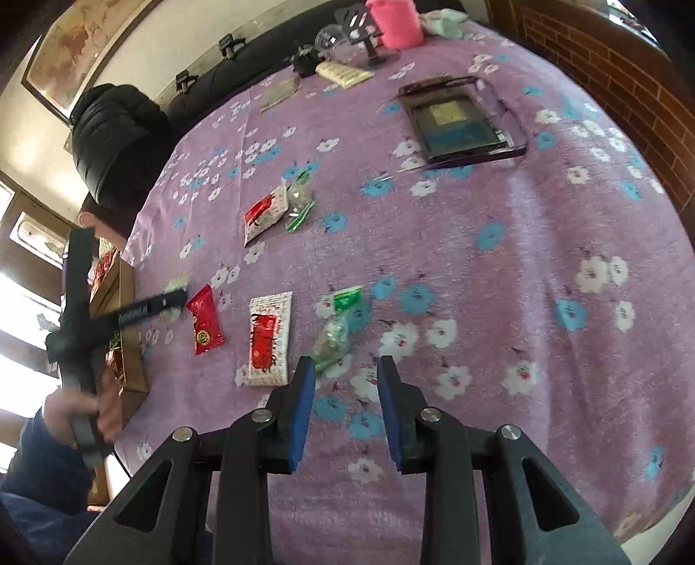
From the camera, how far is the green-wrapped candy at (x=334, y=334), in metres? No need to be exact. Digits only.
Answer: 0.17
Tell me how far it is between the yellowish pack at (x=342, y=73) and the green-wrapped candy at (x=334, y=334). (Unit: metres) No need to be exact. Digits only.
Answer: 0.39
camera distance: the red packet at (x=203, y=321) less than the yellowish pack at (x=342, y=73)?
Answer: Yes.
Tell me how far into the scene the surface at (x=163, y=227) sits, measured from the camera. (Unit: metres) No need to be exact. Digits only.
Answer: 0.39
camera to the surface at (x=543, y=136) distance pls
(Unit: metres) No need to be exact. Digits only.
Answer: 0.15
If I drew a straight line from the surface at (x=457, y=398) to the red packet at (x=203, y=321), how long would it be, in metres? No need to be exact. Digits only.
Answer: 0.21
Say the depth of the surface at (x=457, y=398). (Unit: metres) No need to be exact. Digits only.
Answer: 0.13
